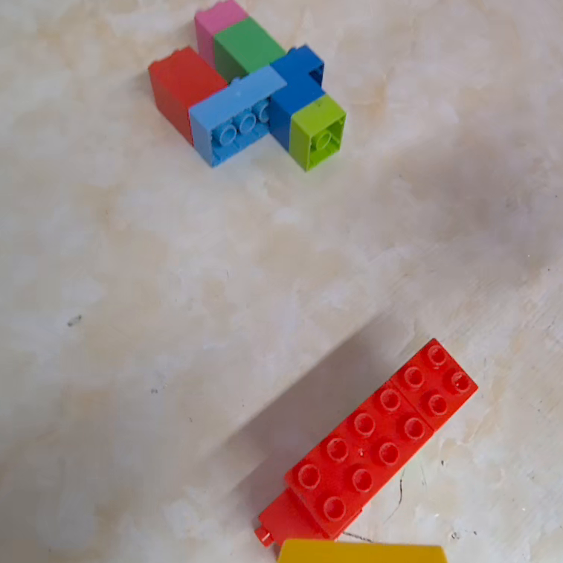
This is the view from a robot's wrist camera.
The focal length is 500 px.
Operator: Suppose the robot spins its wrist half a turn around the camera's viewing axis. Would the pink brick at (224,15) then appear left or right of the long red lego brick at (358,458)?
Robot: right
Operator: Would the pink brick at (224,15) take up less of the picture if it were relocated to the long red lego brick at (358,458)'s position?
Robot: no
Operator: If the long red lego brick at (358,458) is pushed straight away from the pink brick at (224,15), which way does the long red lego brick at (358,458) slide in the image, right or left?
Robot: right
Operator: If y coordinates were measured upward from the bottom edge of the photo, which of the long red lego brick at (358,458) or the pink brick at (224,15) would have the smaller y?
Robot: the long red lego brick
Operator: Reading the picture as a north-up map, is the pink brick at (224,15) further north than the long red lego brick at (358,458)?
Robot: yes
